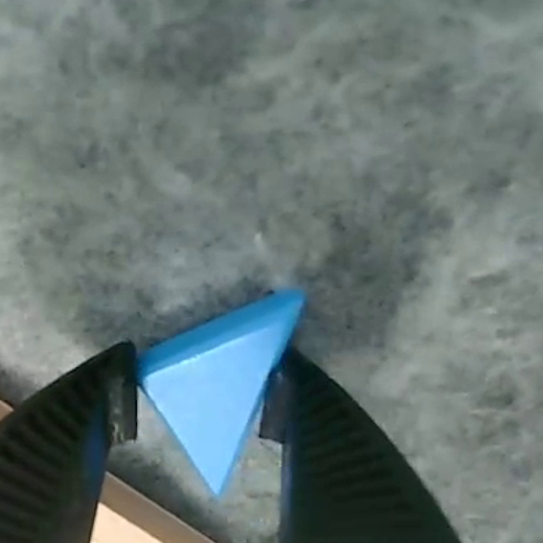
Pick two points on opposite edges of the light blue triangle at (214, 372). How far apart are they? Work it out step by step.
Actual size ≈ 2.2 cm
Opposite edges: (154, 346), (262, 394)
Size in pixels = √((262 − 154)² + (394 − 346)²) = 118 px
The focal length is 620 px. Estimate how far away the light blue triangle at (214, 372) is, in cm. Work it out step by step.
Distance = focal length × actual size ÷ size in pixels = 620 × 2.2 ÷ 118 = 11.6 cm
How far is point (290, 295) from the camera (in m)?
0.112
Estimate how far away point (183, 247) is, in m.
0.112
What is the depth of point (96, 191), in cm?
10.8
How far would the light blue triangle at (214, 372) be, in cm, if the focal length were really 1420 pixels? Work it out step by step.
Distance = focal length × actual size ÷ size in pixels = 1420 × 2.2 ÷ 118 = 26.5 cm
